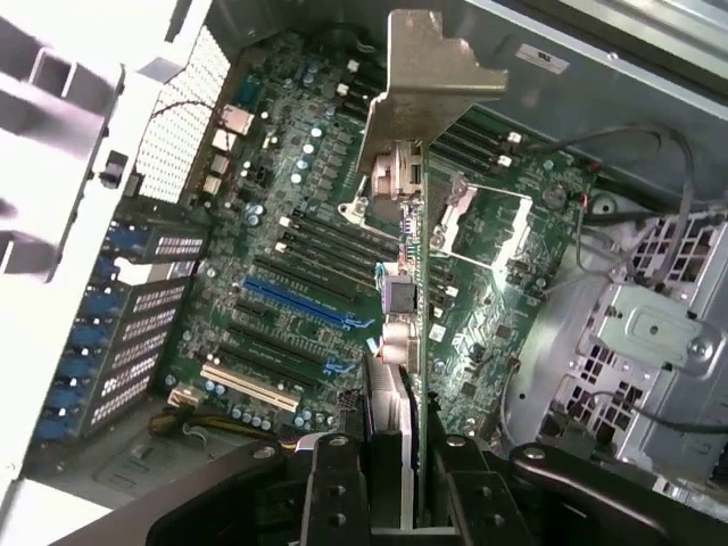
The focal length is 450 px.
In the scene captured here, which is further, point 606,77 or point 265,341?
point 265,341

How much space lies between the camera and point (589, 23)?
8.91 inches

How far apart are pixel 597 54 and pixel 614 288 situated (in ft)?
0.52

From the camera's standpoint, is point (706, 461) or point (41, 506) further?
point (706, 461)

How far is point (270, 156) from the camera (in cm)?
37.3

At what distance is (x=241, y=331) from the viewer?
1.233 ft

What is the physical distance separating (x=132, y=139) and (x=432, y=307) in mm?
252

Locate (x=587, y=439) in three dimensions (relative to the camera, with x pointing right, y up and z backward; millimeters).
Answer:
(162, -116, -320)

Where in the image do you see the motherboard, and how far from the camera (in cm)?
[284,245], 37.2 cm

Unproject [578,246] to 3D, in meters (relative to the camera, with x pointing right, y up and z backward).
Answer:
(0.178, 0.027, -0.367)

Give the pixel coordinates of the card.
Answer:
(413, 298)

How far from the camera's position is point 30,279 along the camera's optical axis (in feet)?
1.28

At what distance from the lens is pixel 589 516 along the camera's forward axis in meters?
0.09

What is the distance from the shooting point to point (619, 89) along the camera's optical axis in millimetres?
263

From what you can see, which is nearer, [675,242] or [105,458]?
[105,458]

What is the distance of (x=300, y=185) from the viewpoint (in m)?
0.37

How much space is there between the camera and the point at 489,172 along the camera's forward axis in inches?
14.77

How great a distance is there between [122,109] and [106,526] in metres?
0.21

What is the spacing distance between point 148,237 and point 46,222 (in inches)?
7.50
